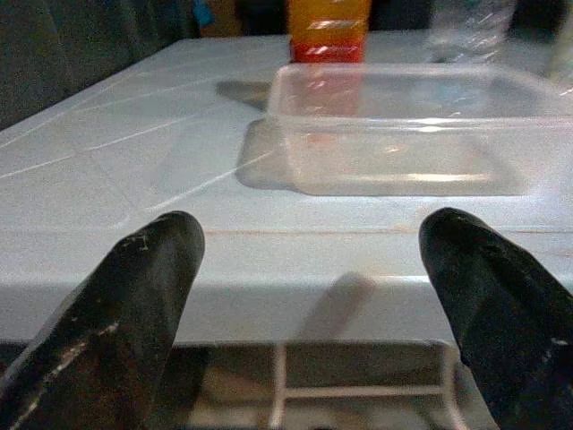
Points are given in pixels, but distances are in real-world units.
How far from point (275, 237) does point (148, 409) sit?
0.344 ft

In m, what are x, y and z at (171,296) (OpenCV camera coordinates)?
(-0.026, 0.018, 0.081)

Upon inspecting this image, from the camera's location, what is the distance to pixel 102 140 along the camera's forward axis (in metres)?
0.287

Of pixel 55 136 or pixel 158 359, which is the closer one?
pixel 158 359

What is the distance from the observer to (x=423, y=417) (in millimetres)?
804

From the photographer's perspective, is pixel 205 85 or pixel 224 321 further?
pixel 205 85

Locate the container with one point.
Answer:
[403, 124]

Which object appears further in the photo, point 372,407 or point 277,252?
point 372,407

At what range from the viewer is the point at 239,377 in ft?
2.836

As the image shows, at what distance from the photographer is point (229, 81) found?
0.440 m

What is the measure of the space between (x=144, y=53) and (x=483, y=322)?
0.664 metres

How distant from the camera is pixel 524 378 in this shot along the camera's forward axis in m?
0.062

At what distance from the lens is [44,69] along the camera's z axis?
0.360 metres

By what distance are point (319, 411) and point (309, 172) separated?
773 mm

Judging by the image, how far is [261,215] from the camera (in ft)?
0.615

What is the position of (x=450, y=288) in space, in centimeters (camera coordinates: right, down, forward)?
(3.8, 1.8, 8.6)

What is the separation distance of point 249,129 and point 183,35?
0.641 m

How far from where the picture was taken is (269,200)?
0.655ft
